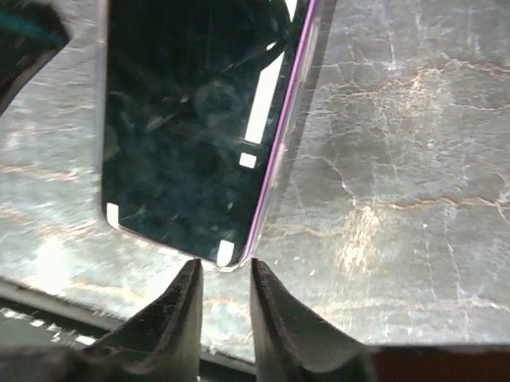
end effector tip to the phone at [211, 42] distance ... 3.1 inches
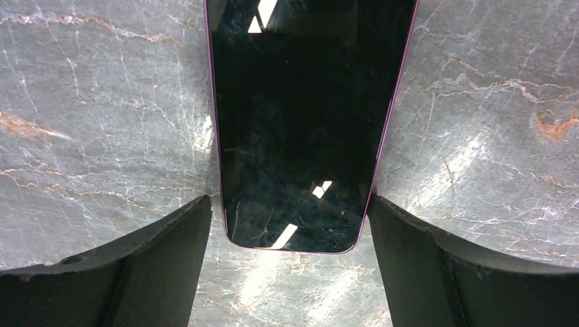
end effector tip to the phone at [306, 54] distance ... 2.8 inches
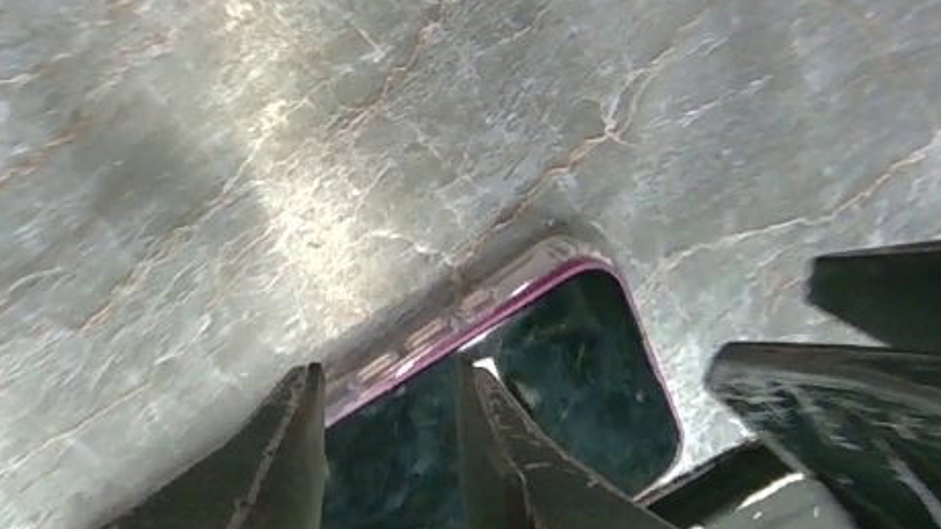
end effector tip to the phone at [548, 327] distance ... 3.1 inches
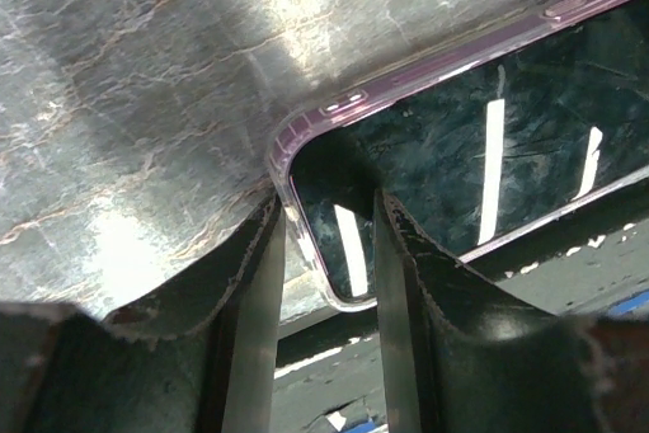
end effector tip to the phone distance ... 2.4 inches
